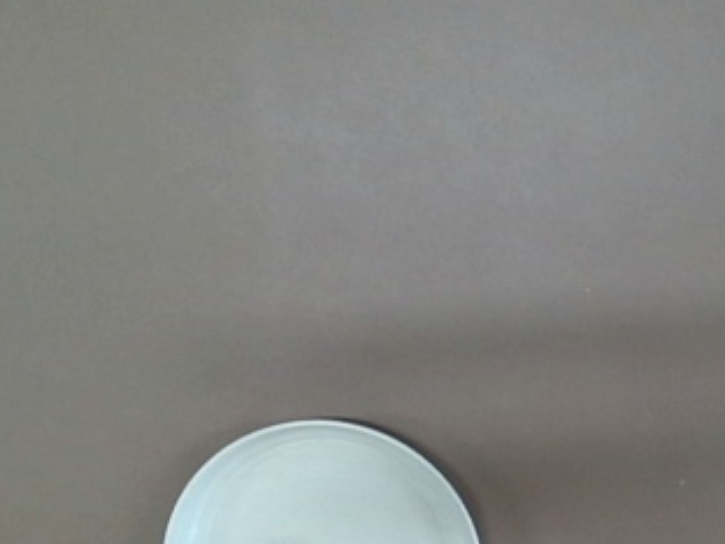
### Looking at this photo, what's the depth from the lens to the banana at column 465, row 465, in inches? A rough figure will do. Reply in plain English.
I can't tell, because I don't see any banana.

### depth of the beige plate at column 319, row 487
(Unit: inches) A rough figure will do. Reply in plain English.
22 inches or so.

